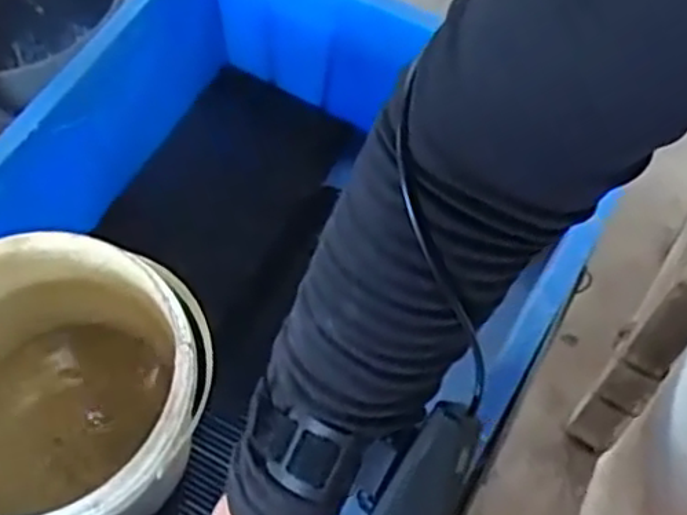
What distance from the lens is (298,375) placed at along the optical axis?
35.7cm

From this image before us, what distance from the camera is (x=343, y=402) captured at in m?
0.351

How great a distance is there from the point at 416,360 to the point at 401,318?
0.080 ft

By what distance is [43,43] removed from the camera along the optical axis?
1420mm

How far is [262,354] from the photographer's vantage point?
601 mm

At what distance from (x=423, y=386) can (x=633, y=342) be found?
2.181 ft

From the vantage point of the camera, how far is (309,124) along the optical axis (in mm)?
680

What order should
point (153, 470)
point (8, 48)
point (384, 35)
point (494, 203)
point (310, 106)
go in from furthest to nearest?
point (8, 48) > point (310, 106) > point (384, 35) > point (153, 470) > point (494, 203)

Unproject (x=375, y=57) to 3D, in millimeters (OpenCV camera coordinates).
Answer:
(23, -147, 601)

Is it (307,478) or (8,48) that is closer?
(307,478)

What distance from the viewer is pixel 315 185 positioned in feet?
2.158

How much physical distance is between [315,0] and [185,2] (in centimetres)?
10.3

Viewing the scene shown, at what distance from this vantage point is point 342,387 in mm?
349

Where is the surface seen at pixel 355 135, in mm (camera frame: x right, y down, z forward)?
(10, -99, 670)

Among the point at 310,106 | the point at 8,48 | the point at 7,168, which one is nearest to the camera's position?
the point at 7,168

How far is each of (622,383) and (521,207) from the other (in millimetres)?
787

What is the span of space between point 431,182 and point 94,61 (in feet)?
0.966

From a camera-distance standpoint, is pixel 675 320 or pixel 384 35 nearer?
pixel 384 35

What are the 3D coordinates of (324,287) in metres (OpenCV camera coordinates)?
(-0.008, 0.012, 0.344)

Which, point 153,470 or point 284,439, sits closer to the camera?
point 284,439

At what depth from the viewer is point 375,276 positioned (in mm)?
332

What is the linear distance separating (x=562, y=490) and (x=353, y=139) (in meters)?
0.722

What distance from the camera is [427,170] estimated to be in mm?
312
